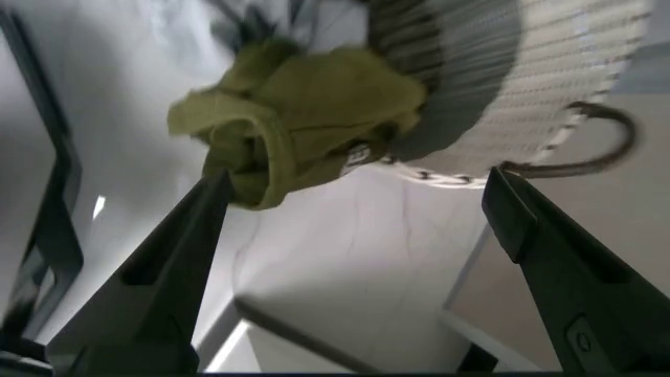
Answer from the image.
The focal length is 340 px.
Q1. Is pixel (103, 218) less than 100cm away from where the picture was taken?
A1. Yes.

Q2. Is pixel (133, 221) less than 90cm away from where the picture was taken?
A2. Yes.

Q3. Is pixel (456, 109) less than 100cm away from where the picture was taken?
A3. Yes.

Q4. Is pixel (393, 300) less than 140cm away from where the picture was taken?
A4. Yes.

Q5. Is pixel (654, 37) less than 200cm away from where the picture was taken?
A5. Yes.

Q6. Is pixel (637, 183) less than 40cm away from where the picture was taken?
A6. No.

